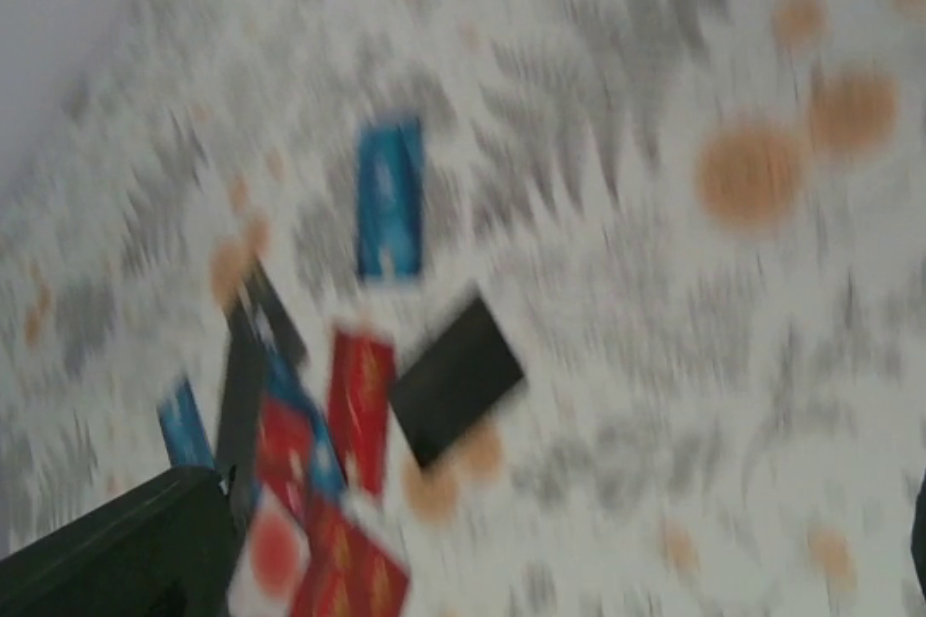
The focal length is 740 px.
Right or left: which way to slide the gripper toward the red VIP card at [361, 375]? left
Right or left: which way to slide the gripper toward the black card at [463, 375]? left
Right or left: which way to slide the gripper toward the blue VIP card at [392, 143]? left
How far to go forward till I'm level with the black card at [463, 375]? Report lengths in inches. roughly 8.4 inches
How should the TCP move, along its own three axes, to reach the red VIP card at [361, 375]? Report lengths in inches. left 4.6 inches, then down 6.4 inches, then forward 9.8 inches
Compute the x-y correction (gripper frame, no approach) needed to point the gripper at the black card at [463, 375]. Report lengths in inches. left 2.2 inches, then down 5.3 inches
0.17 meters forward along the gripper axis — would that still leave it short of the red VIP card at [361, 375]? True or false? true
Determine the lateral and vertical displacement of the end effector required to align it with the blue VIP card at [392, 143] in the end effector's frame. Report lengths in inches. left 3.9 inches, then down 1.9 inches
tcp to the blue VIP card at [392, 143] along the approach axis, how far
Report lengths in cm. roughly 29.6 centimeters
